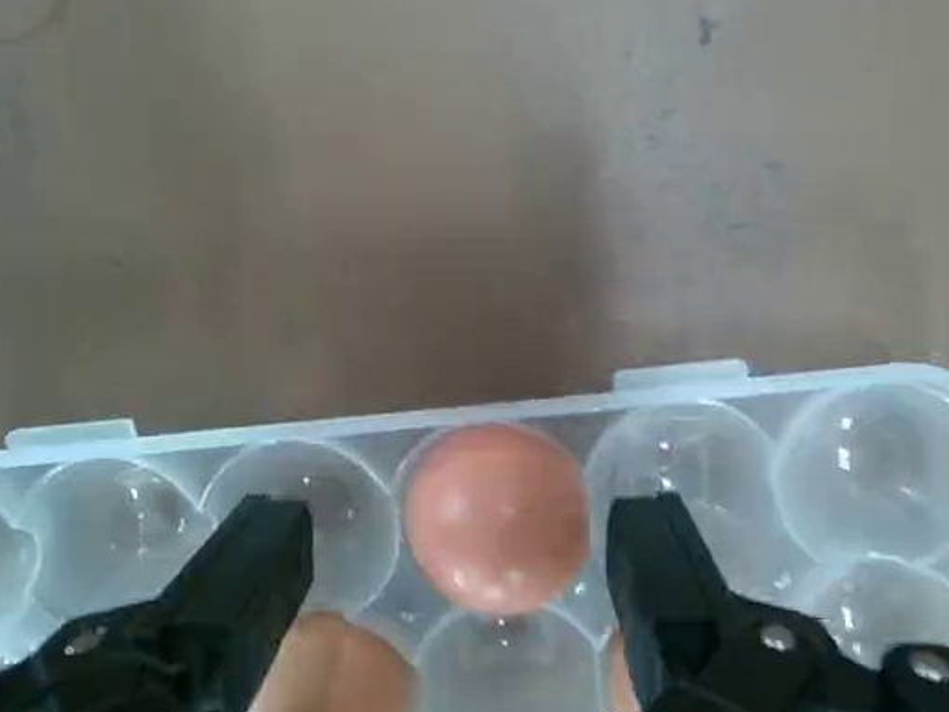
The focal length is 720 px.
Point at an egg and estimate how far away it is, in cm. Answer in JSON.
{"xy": [494, 496], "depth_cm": 15.4}
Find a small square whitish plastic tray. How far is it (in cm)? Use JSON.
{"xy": [877, 500], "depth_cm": 18.5}
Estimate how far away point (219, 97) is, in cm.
18.9
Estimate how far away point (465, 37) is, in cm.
18.6
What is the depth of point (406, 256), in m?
0.194
